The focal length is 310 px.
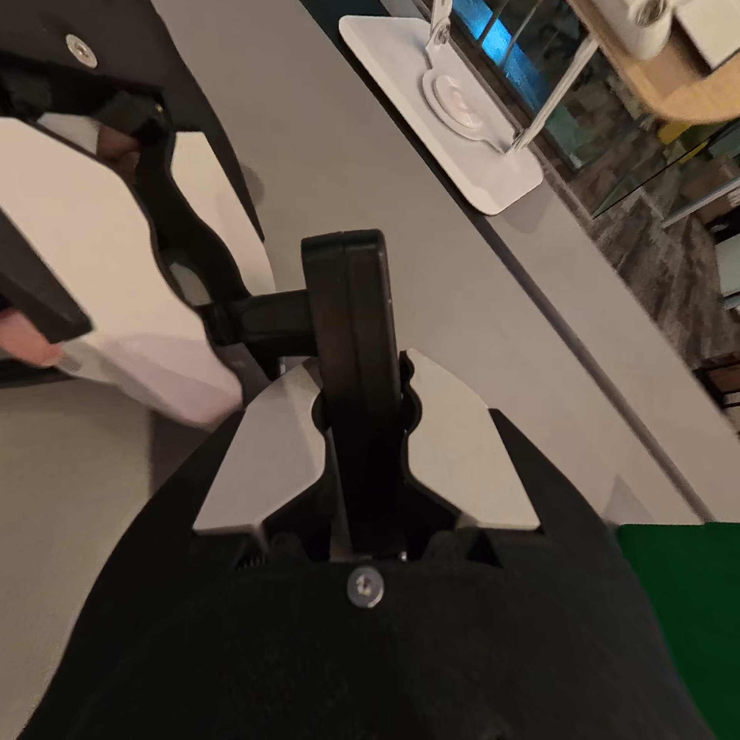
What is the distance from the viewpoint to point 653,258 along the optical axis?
244.6cm

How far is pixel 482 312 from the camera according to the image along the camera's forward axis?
25.0 cm

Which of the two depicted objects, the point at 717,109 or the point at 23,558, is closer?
the point at 23,558

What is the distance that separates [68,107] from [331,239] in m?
0.075

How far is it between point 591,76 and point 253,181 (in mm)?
4840

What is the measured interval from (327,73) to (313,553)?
0.347m

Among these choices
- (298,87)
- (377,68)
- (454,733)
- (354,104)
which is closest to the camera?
(454,733)

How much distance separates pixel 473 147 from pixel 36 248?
0.365 m

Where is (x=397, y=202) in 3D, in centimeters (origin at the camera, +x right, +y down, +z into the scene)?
(2.1, -13.2, 24.4)

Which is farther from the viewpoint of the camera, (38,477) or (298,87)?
(298,87)

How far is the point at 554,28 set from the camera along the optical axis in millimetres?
2983

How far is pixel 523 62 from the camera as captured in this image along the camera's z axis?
248.0 cm

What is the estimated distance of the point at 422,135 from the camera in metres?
0.278

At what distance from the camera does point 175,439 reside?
0.442 ft

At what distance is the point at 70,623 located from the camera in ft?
0.346

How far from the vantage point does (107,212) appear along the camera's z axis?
0.074 metres

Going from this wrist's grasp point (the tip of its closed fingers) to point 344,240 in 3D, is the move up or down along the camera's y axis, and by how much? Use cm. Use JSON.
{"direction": "up", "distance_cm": 3.0}

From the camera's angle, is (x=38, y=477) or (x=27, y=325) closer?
(x=27, y=325)

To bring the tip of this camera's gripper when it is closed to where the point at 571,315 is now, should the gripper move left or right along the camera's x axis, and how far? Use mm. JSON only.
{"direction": "right", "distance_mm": 200}

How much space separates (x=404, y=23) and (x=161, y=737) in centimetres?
50.6

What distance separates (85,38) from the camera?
74 mm

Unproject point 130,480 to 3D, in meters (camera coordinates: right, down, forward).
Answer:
(-0.096, 0.044, 0.124)

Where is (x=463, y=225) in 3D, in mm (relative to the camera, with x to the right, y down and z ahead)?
(83, -128, 274)

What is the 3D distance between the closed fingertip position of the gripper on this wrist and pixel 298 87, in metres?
0.232

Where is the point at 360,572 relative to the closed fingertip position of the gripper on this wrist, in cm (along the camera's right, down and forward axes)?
(-0.1, 4.1, -9.3)

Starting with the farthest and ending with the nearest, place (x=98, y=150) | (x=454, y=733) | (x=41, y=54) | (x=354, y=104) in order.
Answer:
1. (x=354, y=104)
2. (x=98, y=150)
3. (x=41, y=54)
4. (x=454, y=733)

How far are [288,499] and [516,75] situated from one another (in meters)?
3.332
